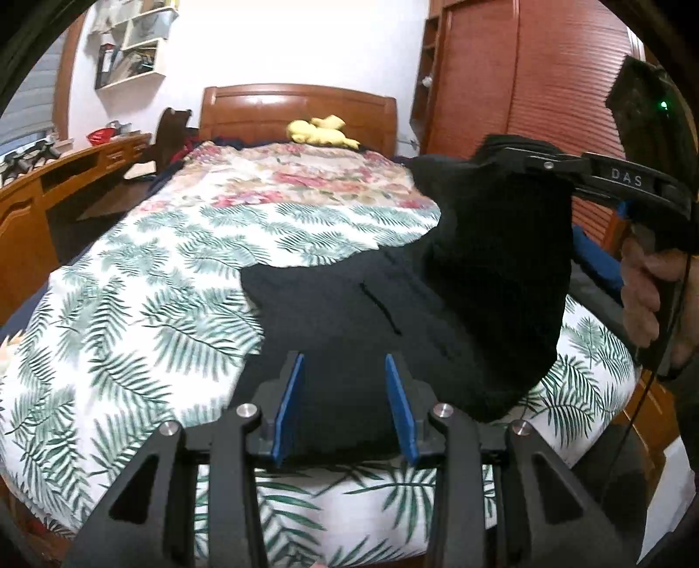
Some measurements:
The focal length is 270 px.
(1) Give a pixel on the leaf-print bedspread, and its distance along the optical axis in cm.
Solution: (153, 315), 28cm
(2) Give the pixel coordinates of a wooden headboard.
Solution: (297, 109)
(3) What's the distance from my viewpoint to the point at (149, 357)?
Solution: The camera is 23cm from the point at (149, 357).
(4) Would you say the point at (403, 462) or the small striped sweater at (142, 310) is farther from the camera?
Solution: There isn't a small striped sweater in this view.
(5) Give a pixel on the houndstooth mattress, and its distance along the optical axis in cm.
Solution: I can't see the houndstooth mattress here.
